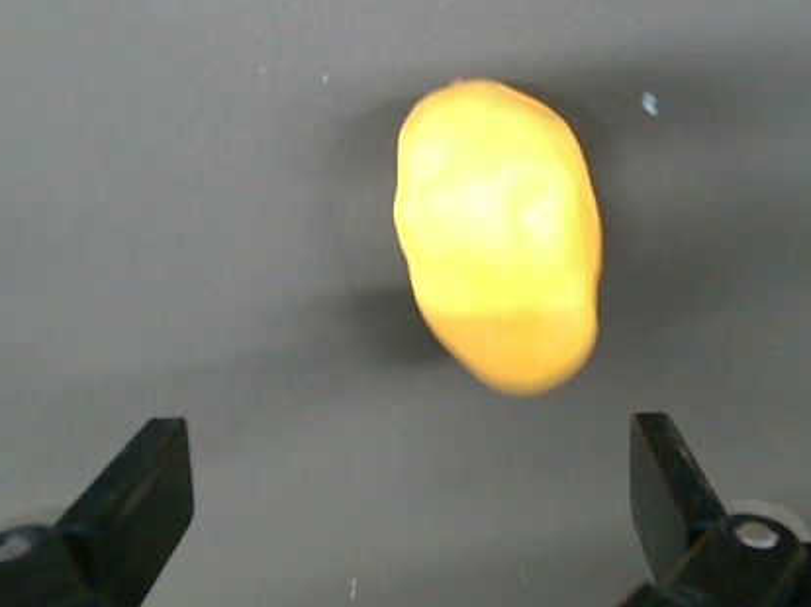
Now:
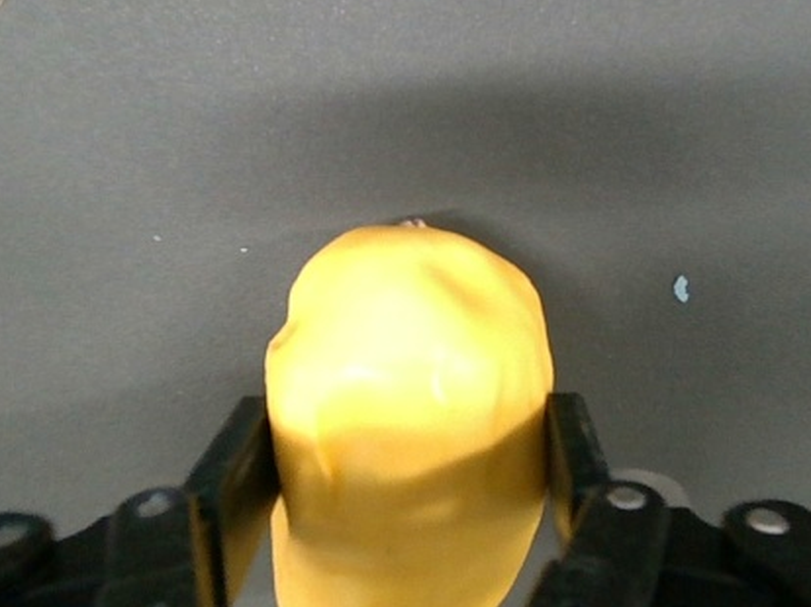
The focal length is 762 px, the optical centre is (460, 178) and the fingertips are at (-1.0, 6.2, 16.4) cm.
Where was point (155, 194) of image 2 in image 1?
[260, 37]
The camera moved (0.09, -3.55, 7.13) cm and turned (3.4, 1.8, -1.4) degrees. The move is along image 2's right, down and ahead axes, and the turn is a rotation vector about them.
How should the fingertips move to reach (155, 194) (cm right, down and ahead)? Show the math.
Same point in image 1: (260, 37)
Lens distortion: small
Corrected for the turn = (260, 37) rotated by (-3.4, -1.8, 1.4) degrees = (239, 77)
Parallax in y = 77 - 194 = -117 px
Pixels from centre = 77 - 178 = -101 px
Depth = (focal length * move down - pixels from centre * move ahead) / parallax = (762 * (-3.55) - (-101) * 7.13) / (-117) = (-2705.1 - (-720.13)) / (-117) = -1984.97 / (-117) = 17.0 cm
Right of the camera = (x - centre x) * depth / focal length = (155 - 460) * 17.0 / 762 = -6.8 cm
Down from the camera = (y - centre y) * depth / focal length = (194 - 178) * 17.0 / 762 = 0.4 cm
From the fingertips = (right, down, depth) - fingertips = (-6.8, 0.4, 17.0) - (-1.0, 6.2, 16.4) = (-5.8, -5.8, 0.6) cm
Would closing now pinch that exact spot? no
